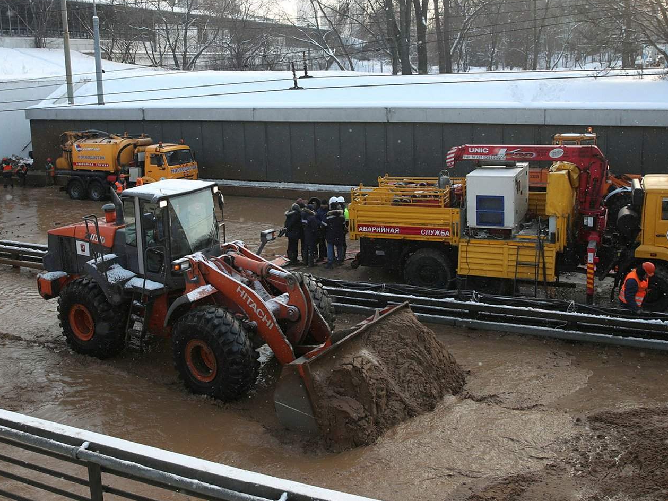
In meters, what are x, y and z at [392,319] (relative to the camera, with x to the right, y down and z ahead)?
(0.66, 0.78, 8.17)

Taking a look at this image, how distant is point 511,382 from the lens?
8.74m

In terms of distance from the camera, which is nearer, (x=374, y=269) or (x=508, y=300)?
(x=508, y=300)

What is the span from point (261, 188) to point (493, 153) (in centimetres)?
1220

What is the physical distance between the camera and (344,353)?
749cm

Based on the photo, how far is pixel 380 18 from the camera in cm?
3726

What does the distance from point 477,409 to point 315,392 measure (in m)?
1.88

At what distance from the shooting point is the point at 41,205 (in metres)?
23.7

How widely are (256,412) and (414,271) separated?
5.62m

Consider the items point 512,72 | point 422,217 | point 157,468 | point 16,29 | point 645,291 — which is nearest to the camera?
point 157,468

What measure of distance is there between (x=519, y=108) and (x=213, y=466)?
1834 centimetres

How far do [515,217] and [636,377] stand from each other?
392cm

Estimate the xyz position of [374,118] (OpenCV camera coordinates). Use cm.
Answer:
(122, -399, 2188)

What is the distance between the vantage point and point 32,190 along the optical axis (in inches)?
1062

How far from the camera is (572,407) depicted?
8.00 metres

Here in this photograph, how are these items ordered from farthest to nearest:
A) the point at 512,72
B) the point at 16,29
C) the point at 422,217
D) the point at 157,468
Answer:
the point at 16,29
the point at 512,72
the point at 422,217
the point at 157,468

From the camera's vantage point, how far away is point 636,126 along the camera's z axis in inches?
740

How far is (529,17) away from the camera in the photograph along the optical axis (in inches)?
1846

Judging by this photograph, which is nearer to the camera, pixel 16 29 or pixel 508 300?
pixel 508 300

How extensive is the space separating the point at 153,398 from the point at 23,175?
22.4 m

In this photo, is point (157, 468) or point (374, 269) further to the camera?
point (374, 269)

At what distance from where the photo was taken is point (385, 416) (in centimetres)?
730

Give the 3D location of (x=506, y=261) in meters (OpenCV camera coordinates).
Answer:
(2.81, 0.19, 11.95)
